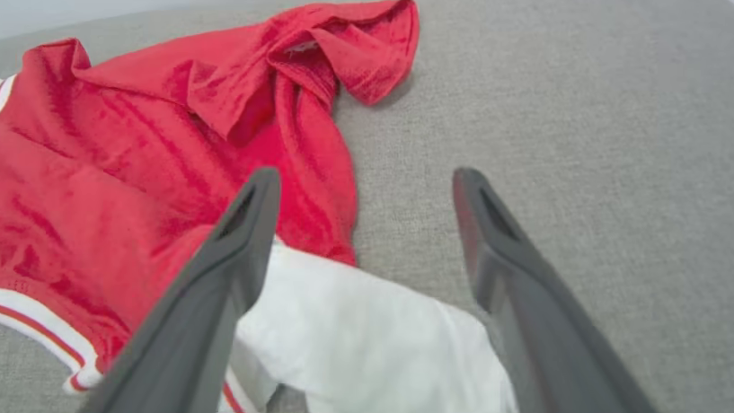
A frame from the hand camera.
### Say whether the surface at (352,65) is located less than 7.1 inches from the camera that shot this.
no

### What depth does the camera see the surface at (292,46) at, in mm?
about 255 millimeters

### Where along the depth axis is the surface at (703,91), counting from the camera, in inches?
about 10.0 inches

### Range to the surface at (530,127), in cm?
about 24.7 centimeters

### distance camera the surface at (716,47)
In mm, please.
about 281 millimeters

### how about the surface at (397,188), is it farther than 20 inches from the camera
no

